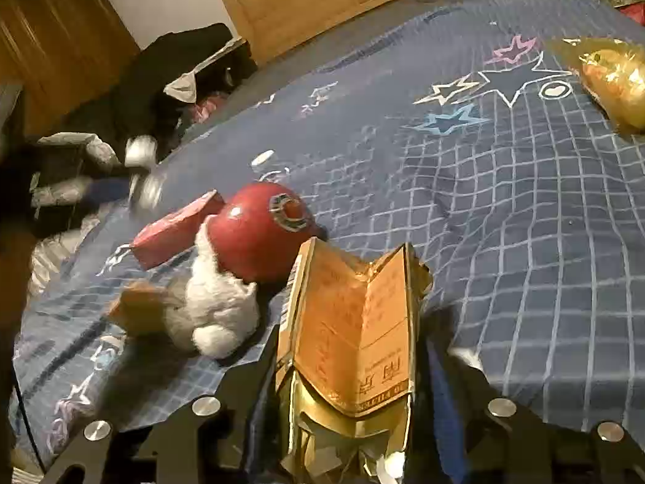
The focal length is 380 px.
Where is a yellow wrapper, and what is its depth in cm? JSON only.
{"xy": [346, 350], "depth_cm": 11.2}
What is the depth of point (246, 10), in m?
1.78
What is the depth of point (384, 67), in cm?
59.0
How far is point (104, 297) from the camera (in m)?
0.44
